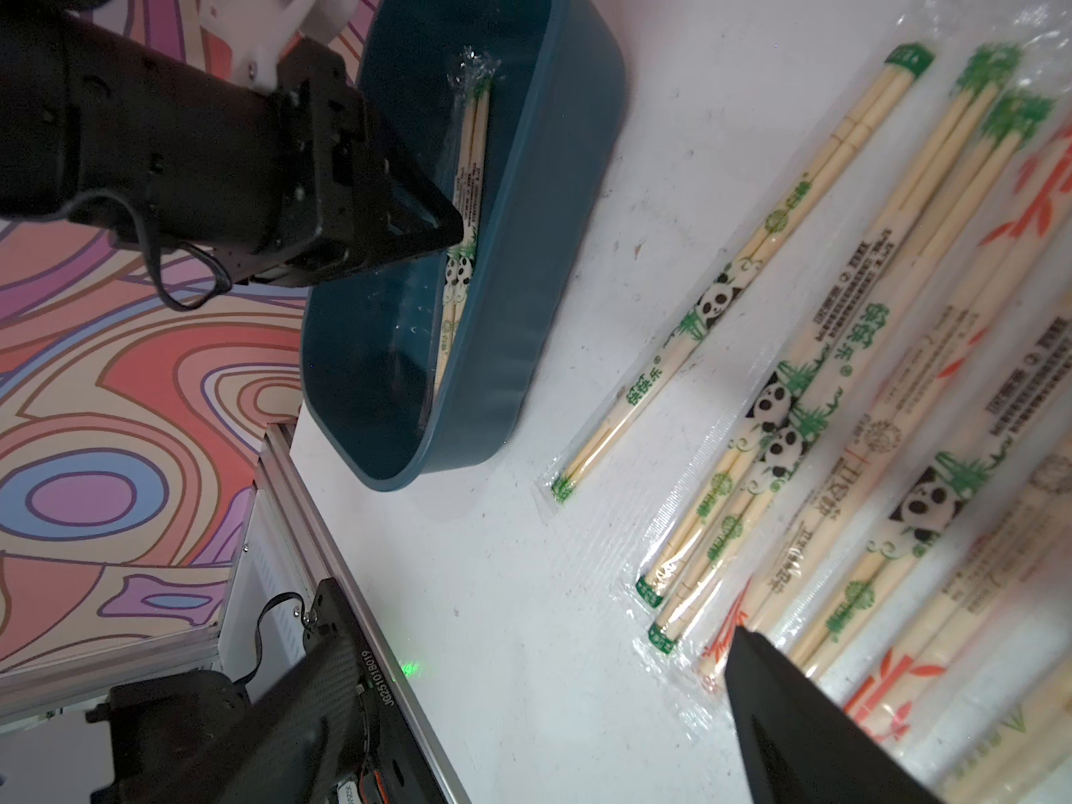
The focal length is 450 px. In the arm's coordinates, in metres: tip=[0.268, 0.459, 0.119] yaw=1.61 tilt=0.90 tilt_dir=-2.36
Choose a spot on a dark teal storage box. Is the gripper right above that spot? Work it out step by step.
Dark teal storage box: at (543, 57)
Going straight down, the gripper lands at: (725, 579)
Gap right in the image ~ -0.037 m
Gap up in the image ~ 0.185 m
Image right, in the arm's axes = (cos(yaw), sin(yaw)) = (cos(1.61), sin(1.61)) = (-0.039, 0.999)
Image up, in the arm's axes = (-sin(yaw), cos(yaw)) = (-0.999, -0.039)
Move = gap right * image right + gap up * image up = -0.037 * (-0.039, 0.999) + 0.185 * (-0.999, -0.039) = (-0.183, -0.044) m
Goal = tip + move = (0.268, 0.459) + (-0.183, -0.044) = (0.085, 0.415) m
Length of the move = sqrt((-0.183)**2 + (-0.044)**2) = 0.188 m
Lined up (within 0.02 m)? 0.188 >= 0.02, so no
